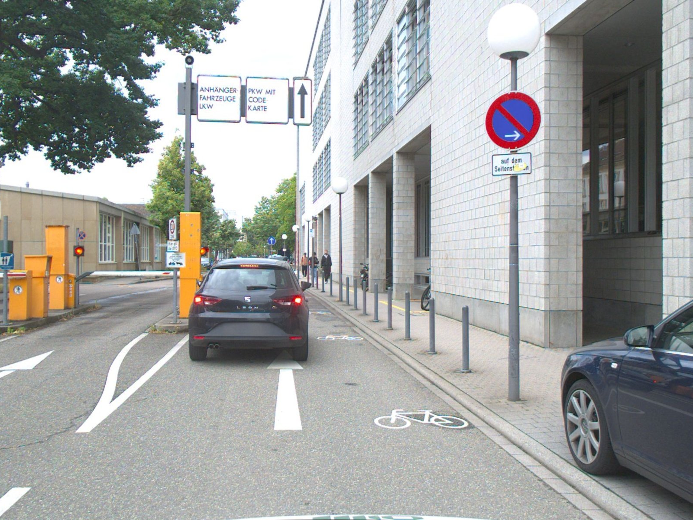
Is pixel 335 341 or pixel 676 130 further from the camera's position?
pixel 335 341

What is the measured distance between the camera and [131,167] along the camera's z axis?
31.2 meters

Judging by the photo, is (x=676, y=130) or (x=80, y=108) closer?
(x=676, y=130)

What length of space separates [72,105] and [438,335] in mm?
21248

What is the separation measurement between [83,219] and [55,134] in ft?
43.7

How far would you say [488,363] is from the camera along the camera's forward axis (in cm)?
968

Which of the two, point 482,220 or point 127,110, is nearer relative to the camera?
point 482,220

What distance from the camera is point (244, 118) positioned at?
1646 centimetres

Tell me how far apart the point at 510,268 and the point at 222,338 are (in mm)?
5811

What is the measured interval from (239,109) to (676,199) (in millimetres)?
11123

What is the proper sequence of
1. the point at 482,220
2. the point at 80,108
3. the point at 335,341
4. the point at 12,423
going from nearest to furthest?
the point at 12,423 < the point at 335,341 < the point at 482,220 < the point at 80,108

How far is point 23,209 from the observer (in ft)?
138

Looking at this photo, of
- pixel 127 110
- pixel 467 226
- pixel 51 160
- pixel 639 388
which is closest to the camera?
pixel 639 388

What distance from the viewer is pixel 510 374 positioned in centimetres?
875

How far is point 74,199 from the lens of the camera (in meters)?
42.5

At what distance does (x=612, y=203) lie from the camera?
50.0 ft

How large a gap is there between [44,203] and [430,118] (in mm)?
31272

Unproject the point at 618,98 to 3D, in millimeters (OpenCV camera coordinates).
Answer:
(5810, -3285, 15044)

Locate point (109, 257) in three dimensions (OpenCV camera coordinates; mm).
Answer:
(-16644, -159, 48847)

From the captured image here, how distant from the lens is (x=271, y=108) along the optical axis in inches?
657

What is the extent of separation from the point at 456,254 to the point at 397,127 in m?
8.14

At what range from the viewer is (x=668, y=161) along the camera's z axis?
25.8 ft

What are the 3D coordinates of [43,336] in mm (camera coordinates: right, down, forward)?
(-5681, 1363, 13008)
